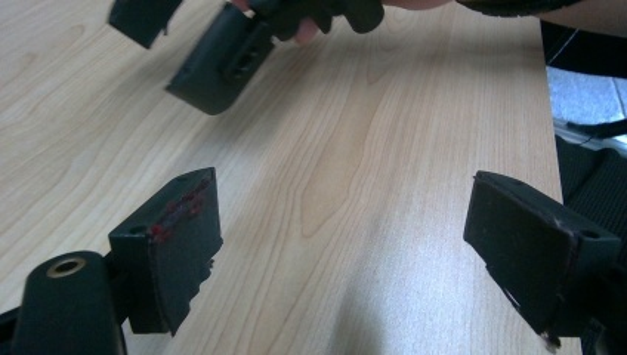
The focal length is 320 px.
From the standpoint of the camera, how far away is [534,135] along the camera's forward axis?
209 millimetres

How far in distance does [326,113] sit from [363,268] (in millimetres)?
103

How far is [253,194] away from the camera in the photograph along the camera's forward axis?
0.166 meters

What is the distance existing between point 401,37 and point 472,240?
0.714 ft

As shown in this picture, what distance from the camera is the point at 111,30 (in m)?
0.244

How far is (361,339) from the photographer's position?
129 millimetres

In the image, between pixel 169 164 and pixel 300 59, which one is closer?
pixel 169 164

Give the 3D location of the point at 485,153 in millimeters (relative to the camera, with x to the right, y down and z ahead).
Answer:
(106, -15, 197)

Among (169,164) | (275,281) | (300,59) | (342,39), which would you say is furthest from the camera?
(342,39)

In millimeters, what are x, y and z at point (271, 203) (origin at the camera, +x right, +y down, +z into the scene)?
(-22, 13, 164)

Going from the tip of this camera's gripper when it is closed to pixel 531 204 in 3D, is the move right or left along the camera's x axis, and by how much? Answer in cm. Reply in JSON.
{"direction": "right", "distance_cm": 4.3}

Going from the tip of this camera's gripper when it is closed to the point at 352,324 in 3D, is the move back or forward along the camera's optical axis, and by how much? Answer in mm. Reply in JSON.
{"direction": "forward", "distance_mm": 19}

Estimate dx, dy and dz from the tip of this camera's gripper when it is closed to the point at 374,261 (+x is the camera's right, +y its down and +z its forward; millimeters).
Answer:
(19, 31, 37)

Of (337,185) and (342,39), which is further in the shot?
(342,39)

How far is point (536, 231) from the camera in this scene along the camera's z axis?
0.075 meters

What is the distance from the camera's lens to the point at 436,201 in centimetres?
17.2

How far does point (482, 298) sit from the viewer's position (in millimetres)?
143

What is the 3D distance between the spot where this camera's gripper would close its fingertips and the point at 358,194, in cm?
6.0

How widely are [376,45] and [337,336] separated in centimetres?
21.8

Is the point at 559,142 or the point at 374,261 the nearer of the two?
the point at 374,261

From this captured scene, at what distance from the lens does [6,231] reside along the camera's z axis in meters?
0.145

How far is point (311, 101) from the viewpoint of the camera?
0.212 meters

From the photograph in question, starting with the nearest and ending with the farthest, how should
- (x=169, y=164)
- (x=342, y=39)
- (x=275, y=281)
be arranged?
1. (x=275, y=281)
2. (x=169, y=164)
3. (x=342, y=39)

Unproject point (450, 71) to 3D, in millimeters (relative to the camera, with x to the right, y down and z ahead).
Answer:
(104, -81, 244)

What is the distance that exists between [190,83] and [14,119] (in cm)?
14.6

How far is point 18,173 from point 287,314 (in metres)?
0.155
